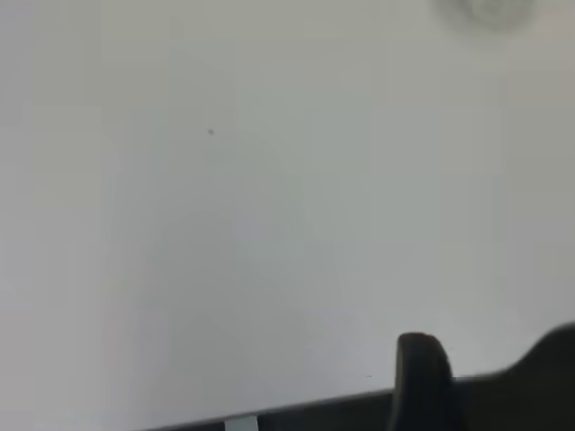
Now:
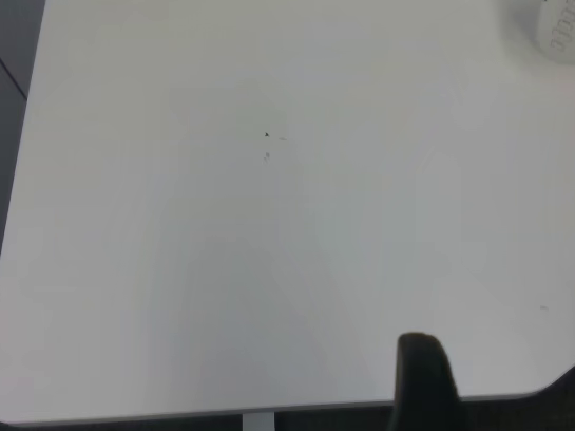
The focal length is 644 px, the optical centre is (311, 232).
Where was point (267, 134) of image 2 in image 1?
[209, 133]
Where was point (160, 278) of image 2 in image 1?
[117, 295]
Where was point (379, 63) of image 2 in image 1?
[314, 48]
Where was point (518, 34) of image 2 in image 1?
[449, 3]
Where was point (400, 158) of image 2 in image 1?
[348, 142]
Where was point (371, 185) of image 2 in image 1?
[322, 172]
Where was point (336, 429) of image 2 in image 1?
[319, 418]
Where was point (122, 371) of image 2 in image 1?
[89, 397]
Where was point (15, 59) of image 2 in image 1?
out of view
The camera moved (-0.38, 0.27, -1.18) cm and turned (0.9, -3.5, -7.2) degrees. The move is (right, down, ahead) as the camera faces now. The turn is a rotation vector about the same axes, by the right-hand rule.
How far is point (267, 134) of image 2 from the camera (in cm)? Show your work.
Match in image 1: (209, 133)
Lens distortion: small
With the camera's turn undone = (209, 133) rotated by (-0.9, 3.5, 7.2) degrees = (261, 135)
Shift in x = 261 - 267 = -6 px, too small to triangulate
Depth ≈ 57.1 cm
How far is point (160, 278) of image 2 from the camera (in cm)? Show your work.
Match in image 1: (117, 295)
Lens distortion: small
With the camera's turn undone = (117, 295) rotated by (-0.9, 3.5, 7.2) degrees = (152, 282)
Shift in x = 152 - 160 = -8 px, too small to triangulate
Depth ≈ 51.6 cm
